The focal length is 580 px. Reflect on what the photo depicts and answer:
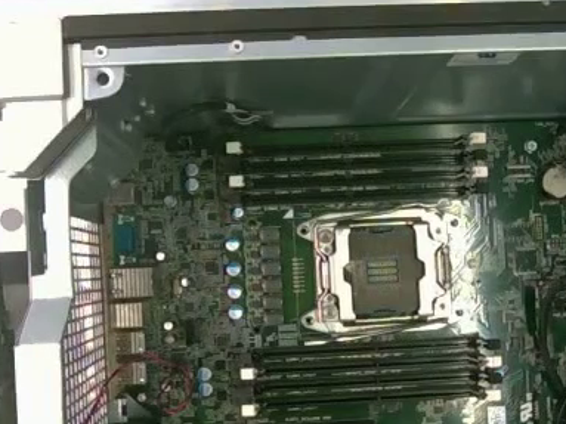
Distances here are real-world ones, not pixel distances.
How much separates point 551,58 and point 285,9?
115mm

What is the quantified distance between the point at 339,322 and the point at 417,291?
0.171 feet

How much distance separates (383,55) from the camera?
0.733 ft

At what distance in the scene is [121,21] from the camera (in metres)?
0.217

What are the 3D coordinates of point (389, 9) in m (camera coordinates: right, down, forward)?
(0.039, -0.074, 0.221)

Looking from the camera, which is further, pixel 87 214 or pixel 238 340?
pixel 238 340

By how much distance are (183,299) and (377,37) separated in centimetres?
20.3

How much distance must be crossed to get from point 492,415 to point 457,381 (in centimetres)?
3.2

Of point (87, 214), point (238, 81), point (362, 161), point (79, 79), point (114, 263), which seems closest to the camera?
point (79, 79)

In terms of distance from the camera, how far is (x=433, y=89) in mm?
305

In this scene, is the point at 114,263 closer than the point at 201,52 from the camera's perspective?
No

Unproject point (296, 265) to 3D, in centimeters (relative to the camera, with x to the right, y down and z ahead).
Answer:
(0.8, 3.3, 35.9)

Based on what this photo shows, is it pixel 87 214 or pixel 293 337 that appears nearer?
pixel 87 214

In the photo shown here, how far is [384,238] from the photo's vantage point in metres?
0.361

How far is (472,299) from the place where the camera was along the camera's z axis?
14.17 inches

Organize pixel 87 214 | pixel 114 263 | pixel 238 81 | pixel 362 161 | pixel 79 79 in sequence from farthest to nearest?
pixel 362 161, pixel 114 263, pixel 87 214, pixel 238 81, pixel 79 79

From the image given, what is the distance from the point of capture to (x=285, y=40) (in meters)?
0.220

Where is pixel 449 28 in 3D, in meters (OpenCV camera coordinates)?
(0.062, -0.068, 0.223)

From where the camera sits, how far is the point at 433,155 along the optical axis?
36.7cm

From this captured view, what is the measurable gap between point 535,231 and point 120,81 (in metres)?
0.271

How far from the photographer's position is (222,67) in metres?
0.231

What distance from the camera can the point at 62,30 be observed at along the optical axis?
216 millimetres

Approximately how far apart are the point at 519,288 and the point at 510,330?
27mm
